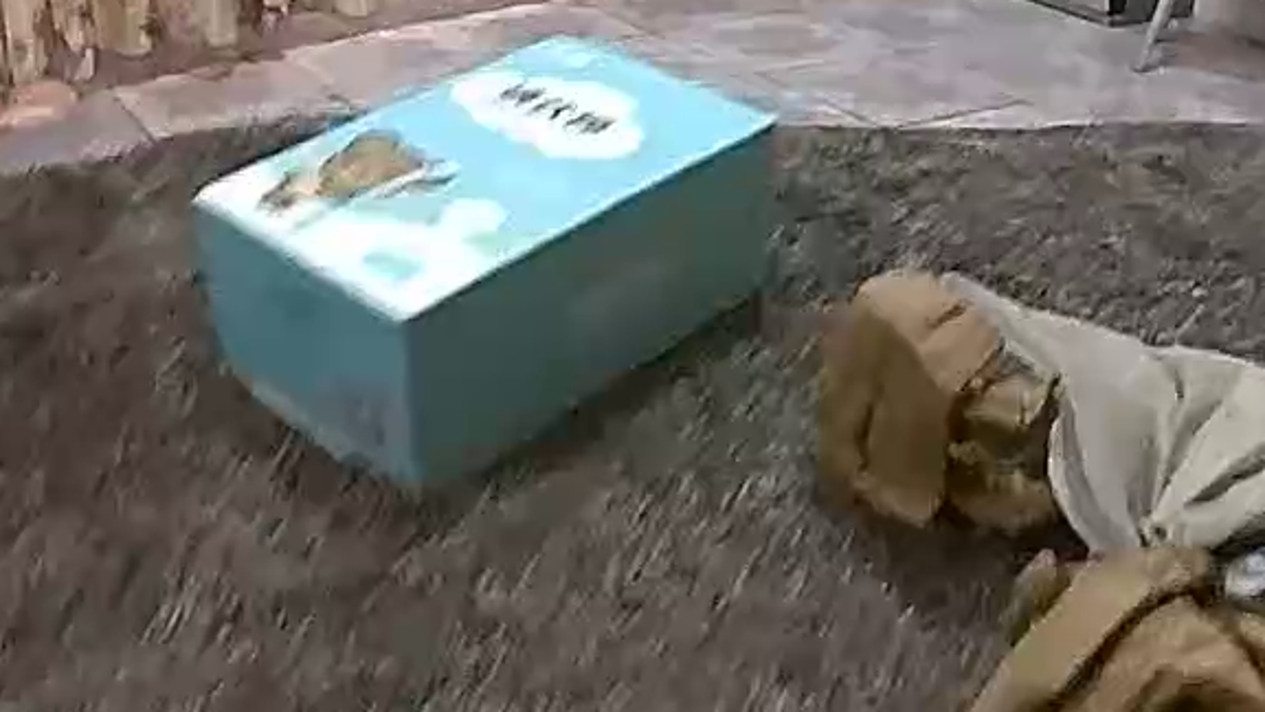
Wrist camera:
The physical length of the teal box located at <453, 264> comes to roughly 12 cm.
